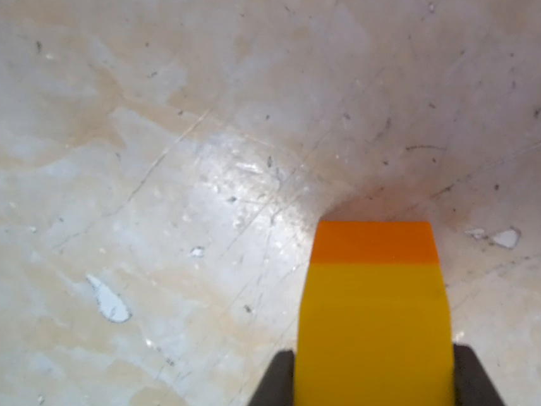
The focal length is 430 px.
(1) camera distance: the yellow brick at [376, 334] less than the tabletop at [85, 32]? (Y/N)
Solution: Y
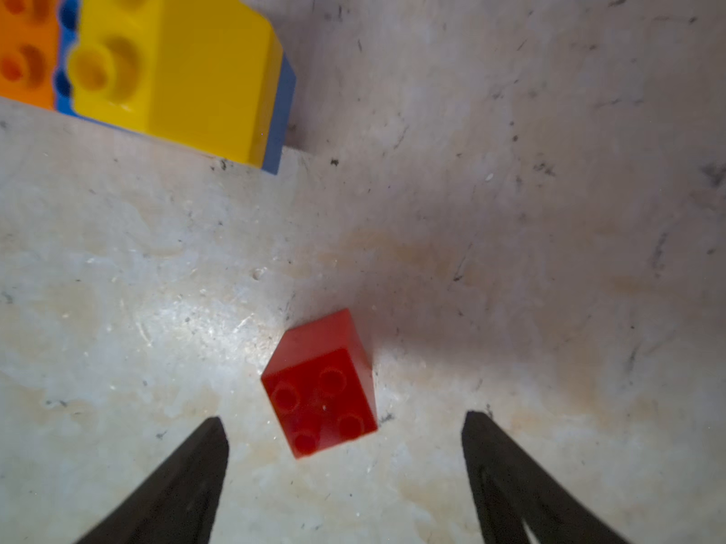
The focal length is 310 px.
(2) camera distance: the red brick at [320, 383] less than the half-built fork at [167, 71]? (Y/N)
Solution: N
